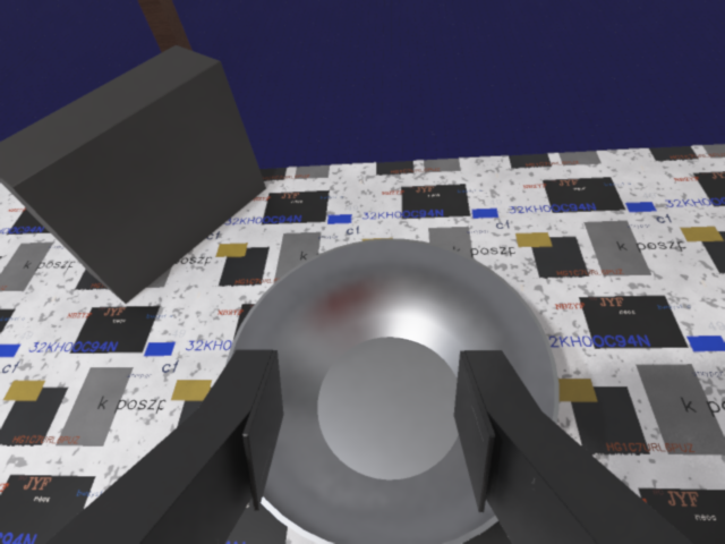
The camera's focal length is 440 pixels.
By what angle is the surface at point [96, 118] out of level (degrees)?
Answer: 0
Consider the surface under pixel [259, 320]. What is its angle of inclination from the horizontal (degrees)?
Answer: 82
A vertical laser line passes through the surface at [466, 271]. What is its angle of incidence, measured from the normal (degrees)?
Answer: 81
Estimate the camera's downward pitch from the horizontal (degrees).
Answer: 52
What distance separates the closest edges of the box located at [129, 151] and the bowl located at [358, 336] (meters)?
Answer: 0.166
